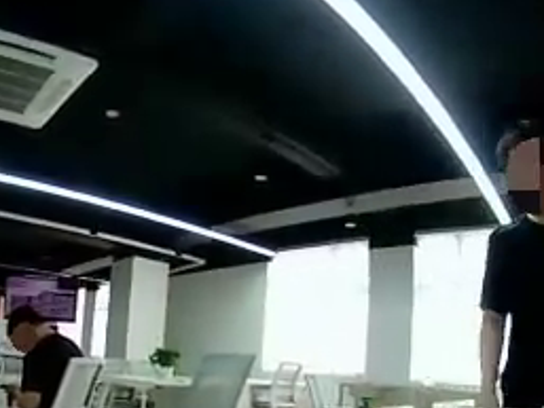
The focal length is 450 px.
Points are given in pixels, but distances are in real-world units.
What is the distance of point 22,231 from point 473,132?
4686 mm

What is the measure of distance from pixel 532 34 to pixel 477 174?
143.5 centimetres

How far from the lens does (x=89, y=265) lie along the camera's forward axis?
519.7cm

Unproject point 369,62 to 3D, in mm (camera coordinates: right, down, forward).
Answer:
(595, -891, 2608)

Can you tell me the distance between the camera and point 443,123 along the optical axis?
9.116 feet

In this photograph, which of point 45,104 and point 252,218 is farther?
point 252,218

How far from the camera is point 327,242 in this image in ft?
16.436

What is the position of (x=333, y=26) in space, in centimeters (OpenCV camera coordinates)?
(35.2, -100.1, 233.2)

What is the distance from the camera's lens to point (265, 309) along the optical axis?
503.0 centimetres

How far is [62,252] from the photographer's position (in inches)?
201.63

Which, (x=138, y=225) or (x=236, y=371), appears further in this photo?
(x=138, y=225)

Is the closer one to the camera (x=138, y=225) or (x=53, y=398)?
(x=53, y=398)

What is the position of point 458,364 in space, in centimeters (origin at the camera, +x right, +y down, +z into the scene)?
(185.0, 141.9, 388.2)

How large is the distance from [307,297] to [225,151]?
2.107 meters

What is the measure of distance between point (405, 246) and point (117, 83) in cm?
326.3

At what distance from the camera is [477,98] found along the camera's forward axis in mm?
2804

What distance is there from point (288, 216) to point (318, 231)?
0.487 meters

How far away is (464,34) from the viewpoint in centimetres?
228.9

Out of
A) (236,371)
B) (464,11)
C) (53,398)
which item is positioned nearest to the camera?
(236,371)

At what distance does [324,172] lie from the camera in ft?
12.864

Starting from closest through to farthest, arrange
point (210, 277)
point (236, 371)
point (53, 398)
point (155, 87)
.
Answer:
point (236, 371)
point (53, 398)
point (155, 87)
point (210, 277)

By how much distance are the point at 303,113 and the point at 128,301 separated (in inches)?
120.64

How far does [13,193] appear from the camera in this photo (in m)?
4.007
